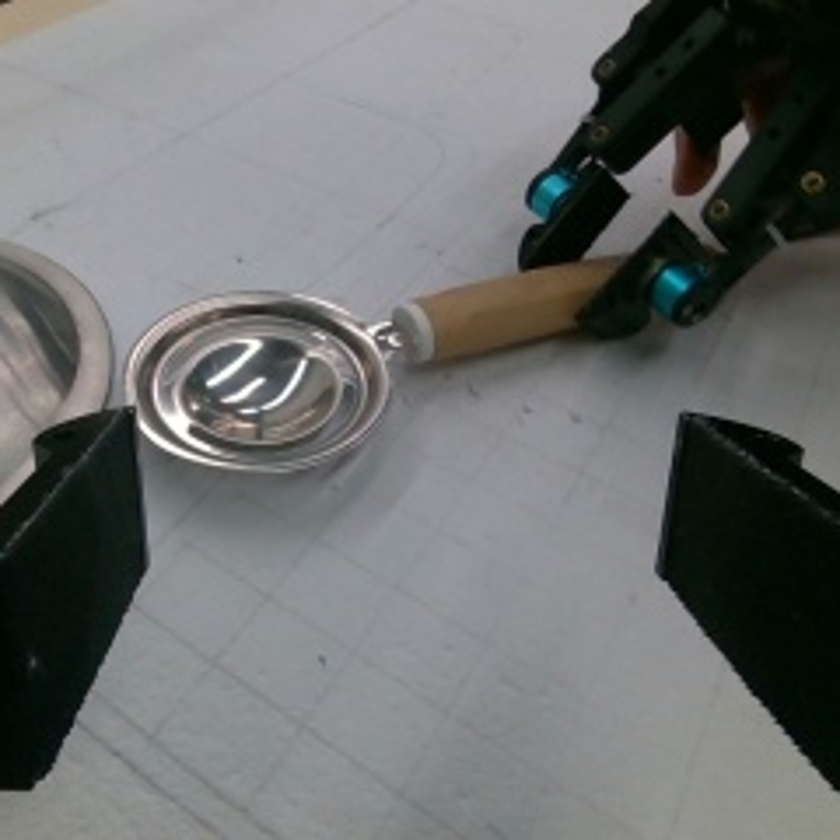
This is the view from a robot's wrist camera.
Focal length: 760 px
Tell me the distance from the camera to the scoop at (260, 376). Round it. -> around 21 centimeters
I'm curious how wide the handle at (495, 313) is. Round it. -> around 2 centimeters
